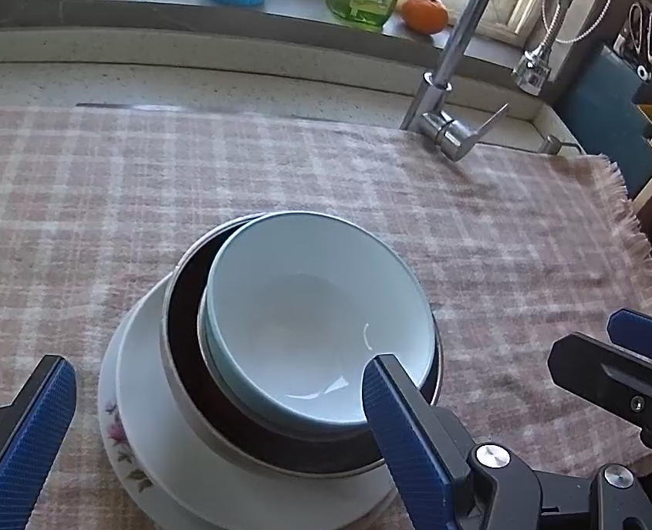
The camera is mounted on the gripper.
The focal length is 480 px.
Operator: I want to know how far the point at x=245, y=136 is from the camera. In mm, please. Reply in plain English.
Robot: Approximately 460 millimeters.
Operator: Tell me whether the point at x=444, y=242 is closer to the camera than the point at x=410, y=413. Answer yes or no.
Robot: No
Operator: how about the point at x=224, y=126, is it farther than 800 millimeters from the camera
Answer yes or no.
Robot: No
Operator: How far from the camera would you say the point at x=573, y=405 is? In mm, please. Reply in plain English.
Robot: Depth: 401 millimeters.
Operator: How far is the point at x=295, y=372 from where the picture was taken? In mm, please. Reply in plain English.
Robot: The point at x=295, y=372 sits about 217 millimeters away.
